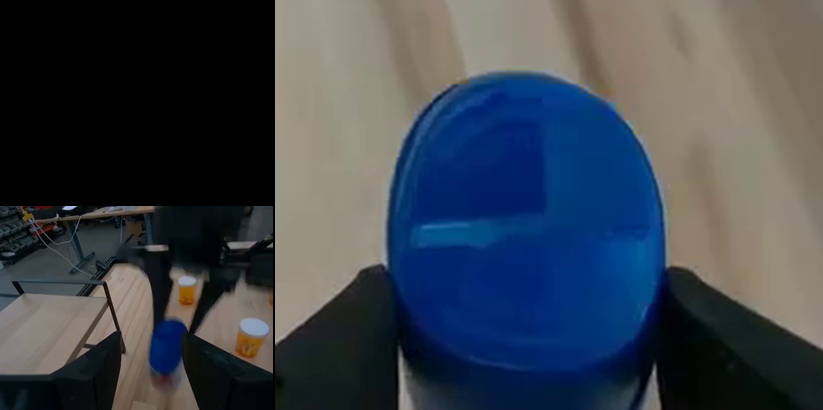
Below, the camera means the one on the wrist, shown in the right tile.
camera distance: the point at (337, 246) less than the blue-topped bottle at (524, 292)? no
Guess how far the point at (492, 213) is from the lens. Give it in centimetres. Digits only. 9.2
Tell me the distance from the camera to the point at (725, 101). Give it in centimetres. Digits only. 30.2
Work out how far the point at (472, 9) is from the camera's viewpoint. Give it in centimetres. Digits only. 30.1
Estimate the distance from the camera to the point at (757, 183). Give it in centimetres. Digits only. 29.2
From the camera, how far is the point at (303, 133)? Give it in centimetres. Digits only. 27.2
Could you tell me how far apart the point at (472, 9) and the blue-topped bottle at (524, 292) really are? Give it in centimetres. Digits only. 23.2
